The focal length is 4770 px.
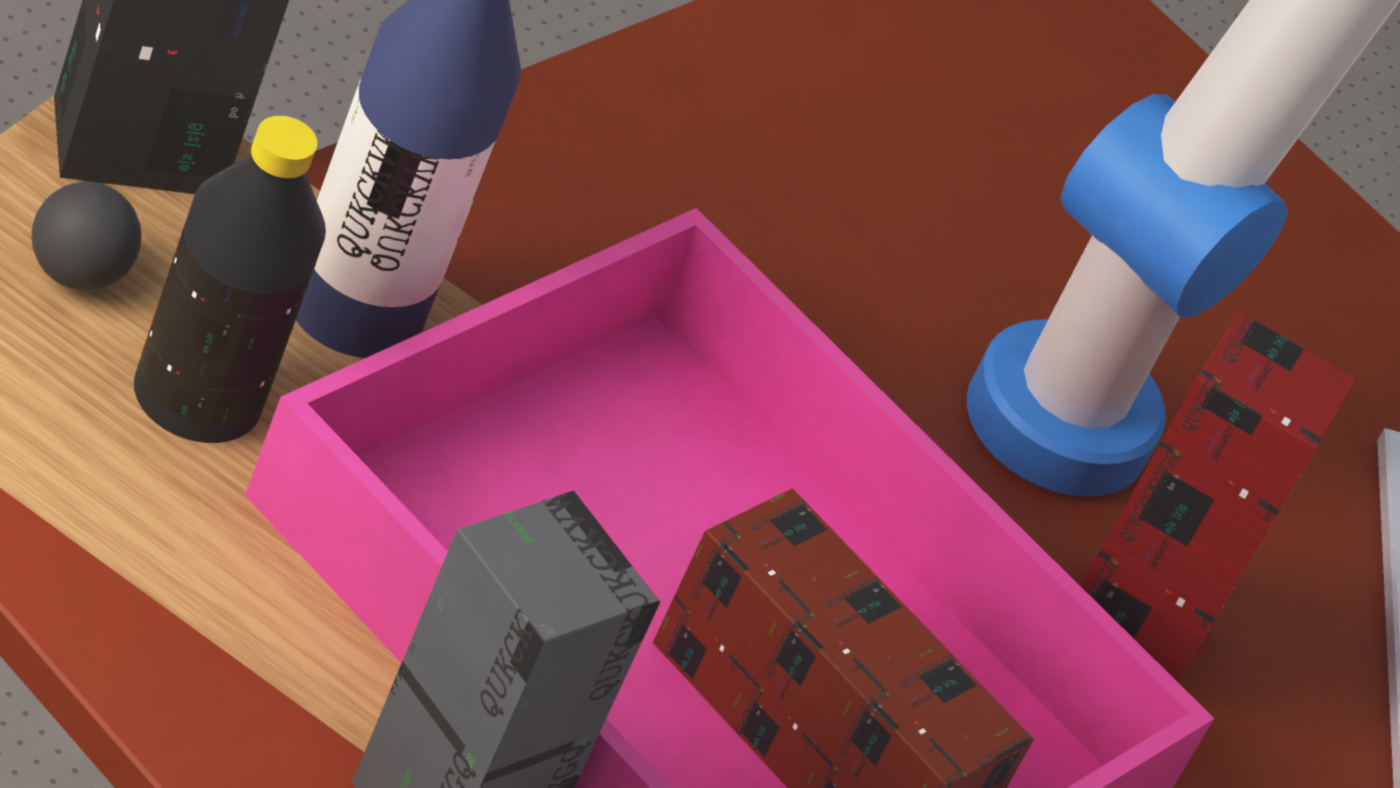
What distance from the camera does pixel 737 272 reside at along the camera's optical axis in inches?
100.20

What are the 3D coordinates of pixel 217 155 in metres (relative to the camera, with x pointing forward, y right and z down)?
(2.542, -0.257, -0.127)

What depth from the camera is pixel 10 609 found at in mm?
2325

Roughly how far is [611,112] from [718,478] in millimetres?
279

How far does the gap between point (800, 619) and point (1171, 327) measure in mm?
328

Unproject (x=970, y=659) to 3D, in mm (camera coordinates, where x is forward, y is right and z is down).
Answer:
(2500, 142, 139)

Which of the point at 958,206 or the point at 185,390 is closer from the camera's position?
the point at 185,390

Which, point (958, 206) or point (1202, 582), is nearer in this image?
point (1202, 582)

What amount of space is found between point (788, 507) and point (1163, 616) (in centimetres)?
23.0

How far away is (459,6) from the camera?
237.1cm

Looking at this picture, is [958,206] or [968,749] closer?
[968,749]

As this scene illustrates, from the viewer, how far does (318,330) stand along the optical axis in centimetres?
251.0

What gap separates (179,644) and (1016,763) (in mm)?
417

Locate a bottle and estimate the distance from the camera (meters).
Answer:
(234,290), 2.362 meters

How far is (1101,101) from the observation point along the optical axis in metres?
2.86

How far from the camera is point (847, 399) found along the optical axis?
2519mm

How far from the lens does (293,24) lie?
4.06 meters

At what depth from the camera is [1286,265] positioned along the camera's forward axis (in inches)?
110.51
